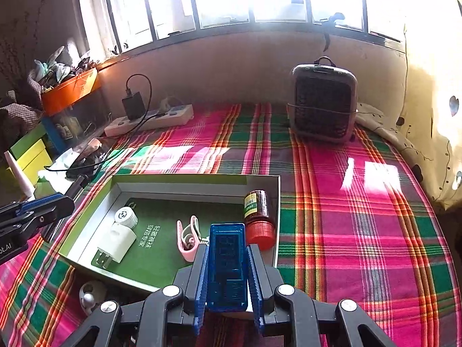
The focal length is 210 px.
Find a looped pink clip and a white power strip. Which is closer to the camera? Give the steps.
Looped pink clip: pixel (188, 239), depth ≈ 20.9 cm
White power strip: pixel (154, 121), depth ≈ 46.2 cm
Depths: 20.9 < 46.2
Answer: looped pink clip
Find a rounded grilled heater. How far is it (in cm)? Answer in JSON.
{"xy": [325, 103], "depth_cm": 28.2}
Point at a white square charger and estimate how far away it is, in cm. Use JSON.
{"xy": [116, 244], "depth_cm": 20.6}
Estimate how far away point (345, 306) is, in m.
0.061
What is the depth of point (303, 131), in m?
0.333
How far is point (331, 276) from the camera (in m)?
0.170
